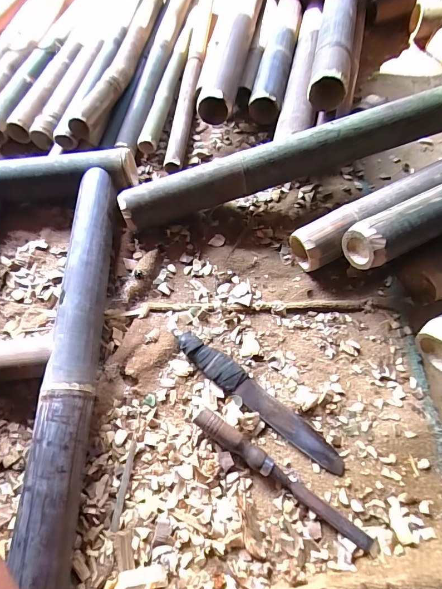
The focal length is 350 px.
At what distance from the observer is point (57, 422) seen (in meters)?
0.404

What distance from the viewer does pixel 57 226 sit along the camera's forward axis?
61.3 cm

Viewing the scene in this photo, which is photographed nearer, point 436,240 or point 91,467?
point 91,467

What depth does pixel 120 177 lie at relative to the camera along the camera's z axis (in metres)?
0.575

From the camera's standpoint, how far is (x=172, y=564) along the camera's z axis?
400mm

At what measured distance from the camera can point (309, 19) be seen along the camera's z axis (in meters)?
0.752

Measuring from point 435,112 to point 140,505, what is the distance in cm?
69.7

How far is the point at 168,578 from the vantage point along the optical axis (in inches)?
15.52

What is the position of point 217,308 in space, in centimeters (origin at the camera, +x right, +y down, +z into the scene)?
(-0.5, 2.0, 52.7)

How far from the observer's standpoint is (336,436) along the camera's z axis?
0.446 metres

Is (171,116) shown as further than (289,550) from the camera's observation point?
Yes

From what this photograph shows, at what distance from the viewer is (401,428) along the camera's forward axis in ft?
1.446

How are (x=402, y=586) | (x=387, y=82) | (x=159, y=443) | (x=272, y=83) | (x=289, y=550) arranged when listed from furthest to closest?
(x=387, y=82) > (x=272, y=83) > (x=159, y=443) > (x=289, y=550) > (x=402, y=586)

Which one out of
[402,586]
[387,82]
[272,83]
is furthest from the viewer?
[387,82]

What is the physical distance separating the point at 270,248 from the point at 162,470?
1.181 feet

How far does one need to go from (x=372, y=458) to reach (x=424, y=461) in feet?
0.193

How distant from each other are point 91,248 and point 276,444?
1.220 ft

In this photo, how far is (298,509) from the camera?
16.32 inches

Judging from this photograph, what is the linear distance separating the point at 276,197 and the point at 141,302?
30.7cm

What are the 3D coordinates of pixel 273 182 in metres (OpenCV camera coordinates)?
(0.088, -0.187, 0.572)

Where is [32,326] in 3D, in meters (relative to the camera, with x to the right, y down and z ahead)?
(-0.287, 0.048, 0.524)

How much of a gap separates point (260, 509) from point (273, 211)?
0.445 metres

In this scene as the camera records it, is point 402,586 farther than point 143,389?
No
